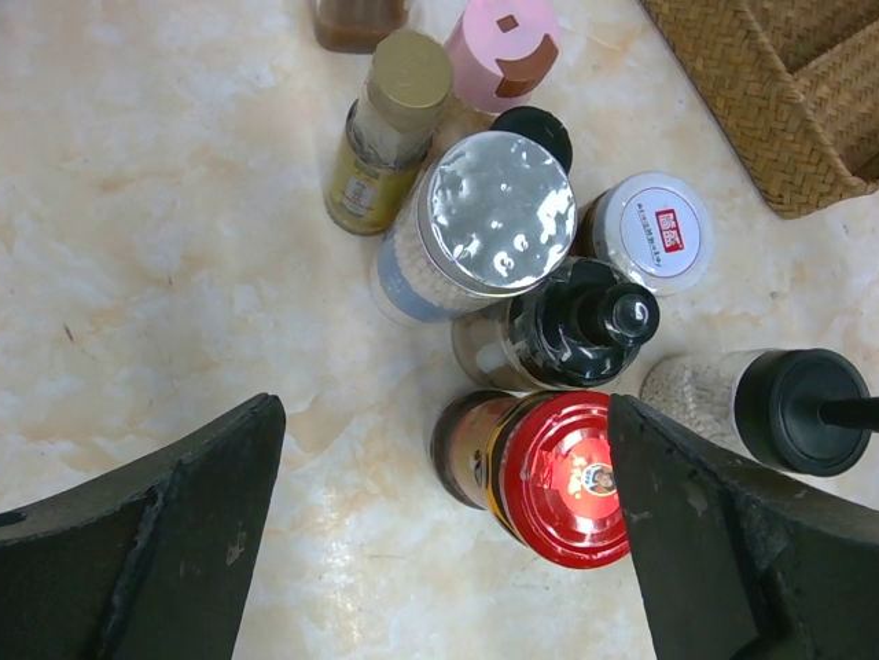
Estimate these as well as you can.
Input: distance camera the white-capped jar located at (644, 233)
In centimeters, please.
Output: 28.3 centimeters
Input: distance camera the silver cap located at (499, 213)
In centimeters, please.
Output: 20.7 centimeters
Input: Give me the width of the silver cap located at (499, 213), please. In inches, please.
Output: 2.2 inches
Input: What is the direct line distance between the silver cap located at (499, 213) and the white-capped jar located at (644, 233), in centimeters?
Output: 10.8 centimeters
